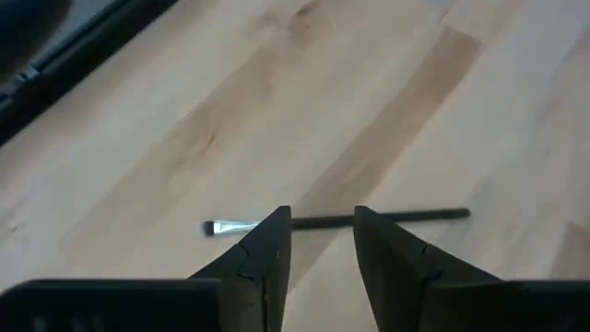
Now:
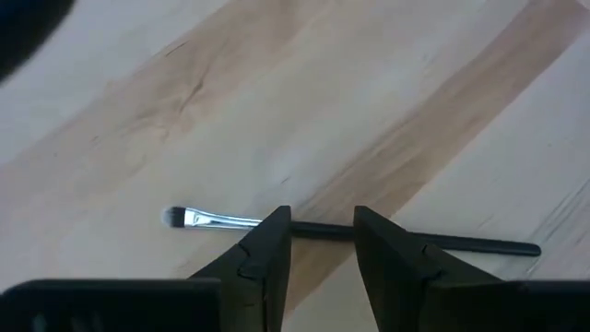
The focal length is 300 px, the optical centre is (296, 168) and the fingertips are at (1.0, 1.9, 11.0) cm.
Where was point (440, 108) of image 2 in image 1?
[385, 125]
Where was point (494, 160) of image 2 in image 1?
[429, 155]
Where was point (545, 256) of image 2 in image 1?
[474, 216]
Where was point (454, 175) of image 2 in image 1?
[403, 169]
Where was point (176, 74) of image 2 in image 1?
[196, 132]
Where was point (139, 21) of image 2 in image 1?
[167, 99]
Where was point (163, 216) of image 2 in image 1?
[199, 228]
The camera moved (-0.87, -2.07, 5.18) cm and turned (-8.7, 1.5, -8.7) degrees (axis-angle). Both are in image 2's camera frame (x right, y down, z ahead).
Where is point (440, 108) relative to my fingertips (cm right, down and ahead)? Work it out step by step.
Match in image 1: (385, 125)
Lens distortion: small
Without the rotation = (385, 125) rotated by (8.7, -1.5, 8.7) degrees = (388, 92)
Parallax in x = 388 - 440 = -52 px
Pixels from centre = 388 - 296 = 92 px
Depth = (focal length * move right - pixels from centre * move ahead) / parallax = (300 * (-0.87) - 92 * 5.18) / (-52) = (-261 - 476.56) / (-52) = -737.56 / (-52) = 14.2 cm
Right of the camera = (x - centre x) * depth / focal length = (440 - 296) * 14.2 / 300 = 6.8 cm
Down from the camera = (y - centre y) * depth / focal length = (108 - 168) * 14.2 / 300 = -2.8 cm
From the fingertips = (right, down, depth) - fingertips = (6.8, -2.8, 14.2) - (1.0, 1.9, 11.0) = (5.8, -4.7, 3.2) cm
Would the fingertips close on that exact spot? no
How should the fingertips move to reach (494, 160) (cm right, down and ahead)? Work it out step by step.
Match in image 1: (429, 155)
Lens distortion: small
Without the rotation = (429, 155) rotated by (8.7, -1.5, 8.7) degrees = (425, 129)
Parallax in x = 425 - 494 = -69 px
Pixels from centre = 425 - 296 = 129 px
Depth = (focal length * move right - pixels from centre * move ahead) / parallax = (300 * (-0.87) - 129 * 5.18) / (-69) = (-261 - 668.22) / (-69) = -929.22 / (-69) = 13.5 cm
Right of the camera = (x - centre x) * depth / focal length = (494 - 296) * 13.5 / 300 = 8.9 cm
Down from the camera = (y - centre y) * depth / focal length = (160 - 168) * 13.5 / 300 = -0.4 cm
From the fingertips = (right, down, depth) - fingertips = (8.9, -0.4, 13.5) - (1.0, 1.9, 11.0) = (7.9, -2.3, 2.5) cm
Would the fingertips close on that exact spot? no
